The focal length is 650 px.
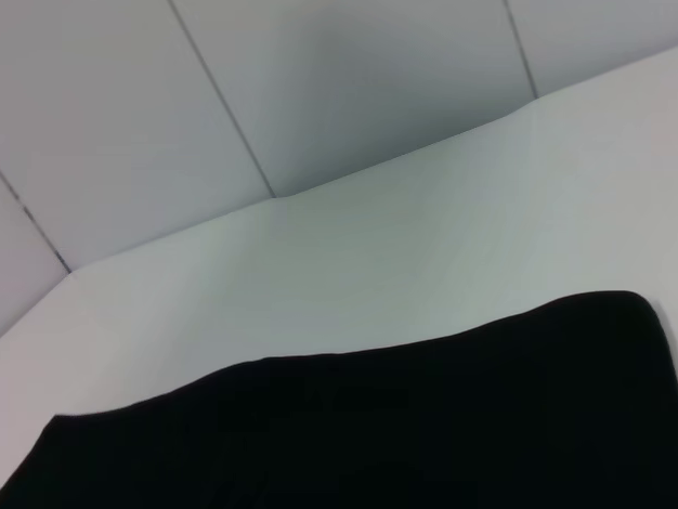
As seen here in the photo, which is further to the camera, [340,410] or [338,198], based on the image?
[338,198]

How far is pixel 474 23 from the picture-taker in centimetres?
75.6

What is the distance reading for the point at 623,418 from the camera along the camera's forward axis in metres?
0.333

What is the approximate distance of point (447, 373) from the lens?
42.9 cm

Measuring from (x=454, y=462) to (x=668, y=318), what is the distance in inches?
6.00

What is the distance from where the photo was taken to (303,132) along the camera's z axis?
0.879 metres

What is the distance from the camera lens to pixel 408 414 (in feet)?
1.355

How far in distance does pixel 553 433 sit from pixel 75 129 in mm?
846

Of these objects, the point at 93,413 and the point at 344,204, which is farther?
the point at 344,204

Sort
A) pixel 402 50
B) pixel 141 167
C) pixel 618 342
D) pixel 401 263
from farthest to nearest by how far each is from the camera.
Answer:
pixel 141 167 > pixel 402 50 > pixel 401 263 > pixel 618 342

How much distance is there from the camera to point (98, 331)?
0.843 metres

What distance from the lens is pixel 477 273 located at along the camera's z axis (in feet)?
1.740

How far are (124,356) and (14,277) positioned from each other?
0.413m

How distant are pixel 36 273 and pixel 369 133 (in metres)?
0.598

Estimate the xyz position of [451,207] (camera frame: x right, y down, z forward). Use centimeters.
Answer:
(11.4, -4.8, 66.6)

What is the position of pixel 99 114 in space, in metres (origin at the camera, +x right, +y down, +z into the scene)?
(-0.341, -0.200, 0.945)

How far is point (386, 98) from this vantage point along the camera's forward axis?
2.716 feet

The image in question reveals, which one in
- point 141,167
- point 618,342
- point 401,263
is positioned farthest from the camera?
point 141,167

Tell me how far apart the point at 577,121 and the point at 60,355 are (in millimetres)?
670

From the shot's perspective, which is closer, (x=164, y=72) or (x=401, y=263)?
(x=401, y=263)

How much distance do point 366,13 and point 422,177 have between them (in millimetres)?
203

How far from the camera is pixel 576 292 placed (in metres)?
0.448

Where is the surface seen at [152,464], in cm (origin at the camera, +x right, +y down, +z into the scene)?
(-14.3, 16.1, 50.9)
